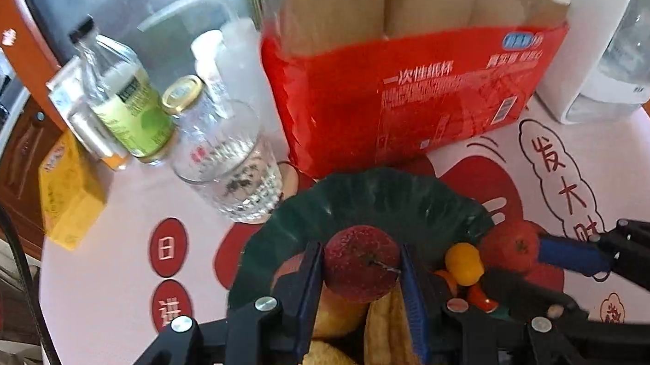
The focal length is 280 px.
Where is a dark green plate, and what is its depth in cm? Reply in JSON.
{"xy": [416, 210], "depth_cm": 24.1}
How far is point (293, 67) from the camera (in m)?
0.15
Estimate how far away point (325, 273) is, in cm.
10.7
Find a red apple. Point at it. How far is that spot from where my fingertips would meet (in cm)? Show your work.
Where the fingertips would meet: at (356, 254), depth ~ 13.1 cm
Red apple: at (362, 255), depth ~ 10.5 cm
Ahead = object depth - fingertip depth = 10.5 - 13.1 = -2.6 cm
Right of the fingertips ~ 0.2 cm
Down from the fingertips ~ -0.6 cm
Total distance = sqrt(ahead**2 + right**2 + down**2) = sqrt((-2.6)**2 + 0.2**2 + (-0.6)**2) = 2.7 cm
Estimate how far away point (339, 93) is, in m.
0.17
